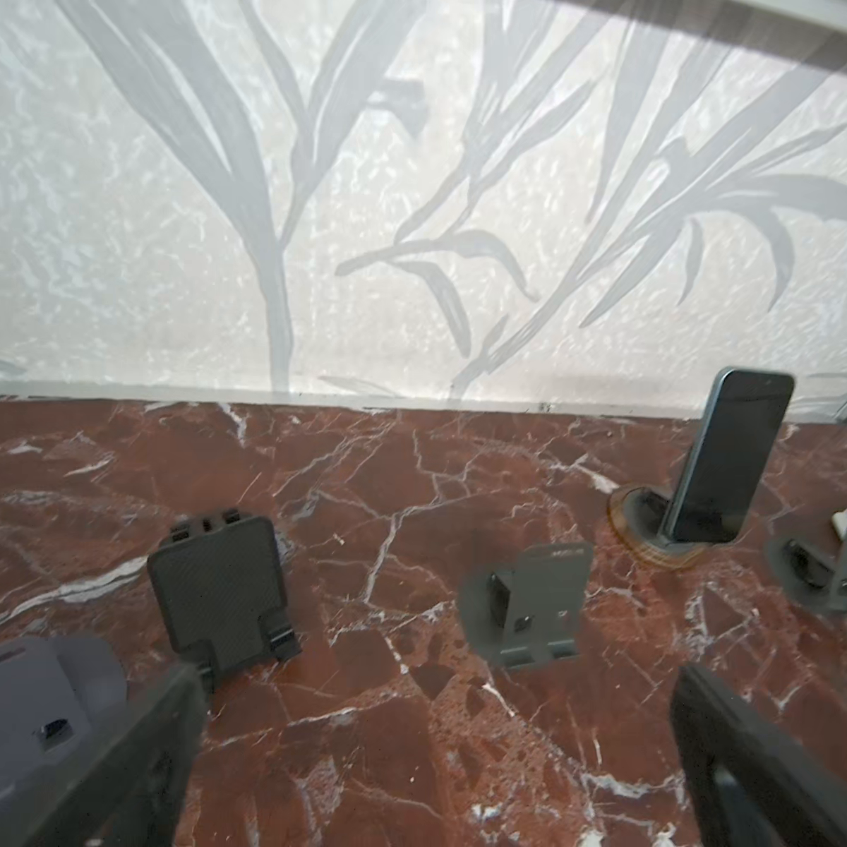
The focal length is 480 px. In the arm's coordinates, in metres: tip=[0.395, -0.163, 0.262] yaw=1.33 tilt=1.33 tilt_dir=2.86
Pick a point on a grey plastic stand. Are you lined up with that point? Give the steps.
Grey plastic stand: at (518, 604)
Spot straight below the gripper: below the picture
Offset right in the picture ≈ 0.089 m
Offset up in the picture ≈ 0.128 m
Picture right, in the arm's axes = (cos(yaw), sin(yaw)) = (cos(1.33), sin(1.33)) = (0.238, 0.971)
Picture up, in the arm's axes = (-sin(yaw), cos(yaw)) = (-0.971, 0.238)
Move = offset right × picture right + offset up × picture up = 0.089 × (0.238, 0.971) + 0.128 × (-0.971, 0.238) = (-0.103, 0.117) m
Goal = tip + move = (0.395, -0.163) + (-0.103, 0.117) = (0.292, -0.046) m
Distance to move = √((-0.103)² + 0.117²) = 0.156 m
Lined up (within 0.02 m)? 0.156 ≥ 0.02, so no
